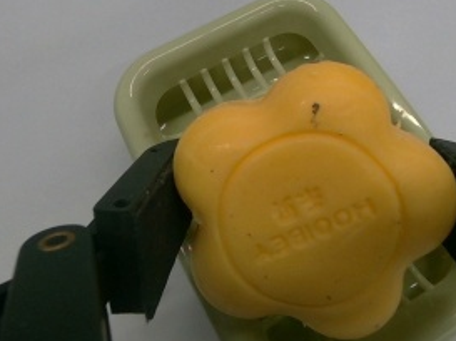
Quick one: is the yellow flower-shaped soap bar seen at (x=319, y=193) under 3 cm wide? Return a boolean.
False
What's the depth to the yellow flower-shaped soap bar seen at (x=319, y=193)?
69 mm
